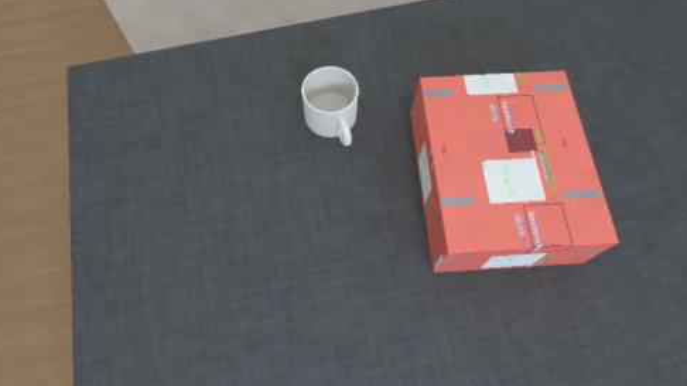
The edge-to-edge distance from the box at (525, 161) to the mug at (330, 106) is 7.5 cm.
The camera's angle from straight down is 22 degrees.
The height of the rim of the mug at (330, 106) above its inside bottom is 5.7 cm.
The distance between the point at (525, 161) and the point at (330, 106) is 26.9 cm.
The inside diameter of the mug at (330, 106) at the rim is 6.8 cm.
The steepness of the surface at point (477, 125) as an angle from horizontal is 0 degrees.
